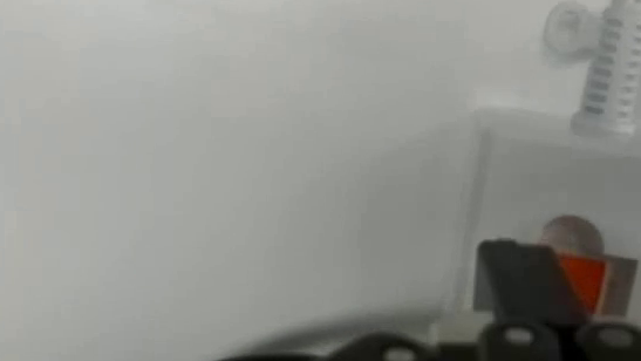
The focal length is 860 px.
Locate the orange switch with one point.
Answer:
[582,277]

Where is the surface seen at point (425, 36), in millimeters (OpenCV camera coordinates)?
(28, -38, 230)

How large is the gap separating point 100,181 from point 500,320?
15.1 centimetres

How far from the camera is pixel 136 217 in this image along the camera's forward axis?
0.826 feet

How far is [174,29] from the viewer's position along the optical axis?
9.46 inches

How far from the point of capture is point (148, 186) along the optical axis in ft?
0.819

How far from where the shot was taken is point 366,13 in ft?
0.760

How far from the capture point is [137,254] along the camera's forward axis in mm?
254

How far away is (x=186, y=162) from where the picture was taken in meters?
0.247

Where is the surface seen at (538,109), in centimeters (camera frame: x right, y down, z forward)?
(5.9, -1.9, 22.9)

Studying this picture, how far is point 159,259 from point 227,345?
32 millimetres

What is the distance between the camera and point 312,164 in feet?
0.791

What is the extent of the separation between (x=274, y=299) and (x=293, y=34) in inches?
2.99

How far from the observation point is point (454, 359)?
0.129 meters

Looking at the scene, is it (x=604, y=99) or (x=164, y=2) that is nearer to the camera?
(x=604, y=99)

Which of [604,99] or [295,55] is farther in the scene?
[295,55]

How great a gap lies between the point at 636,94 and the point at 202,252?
128mm
